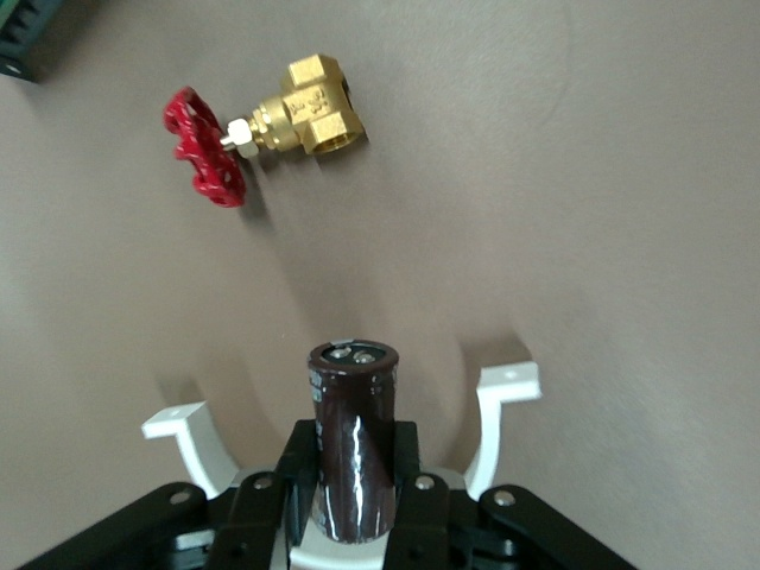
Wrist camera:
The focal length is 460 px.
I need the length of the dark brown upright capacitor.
Around 0.065 metres.

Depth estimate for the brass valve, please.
Around 0.193 metres.

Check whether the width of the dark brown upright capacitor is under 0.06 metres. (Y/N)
Y.

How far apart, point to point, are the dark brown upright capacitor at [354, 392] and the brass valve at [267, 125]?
Around 0.121 metres.

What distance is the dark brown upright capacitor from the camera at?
Around 0.137 metres.

